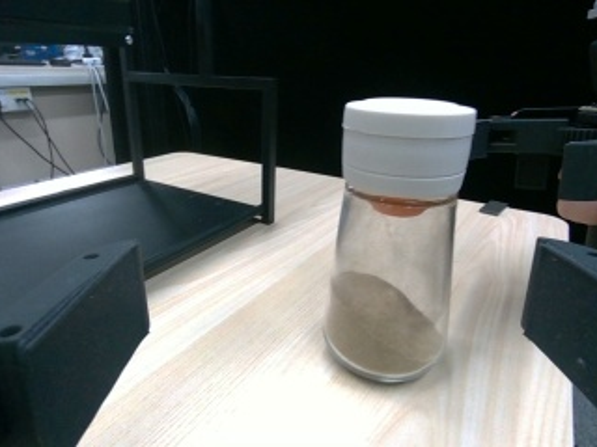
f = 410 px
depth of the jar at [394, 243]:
17.1 cm.
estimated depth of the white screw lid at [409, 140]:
15.2 cm.
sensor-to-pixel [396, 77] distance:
105.2 cm.
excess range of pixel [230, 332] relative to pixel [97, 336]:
17.0 cm.
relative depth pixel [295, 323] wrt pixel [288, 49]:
-93.3 cm.
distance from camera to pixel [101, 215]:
38.0 cm.
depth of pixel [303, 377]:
21.1 cm.
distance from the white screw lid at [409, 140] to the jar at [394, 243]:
4.4 cm.
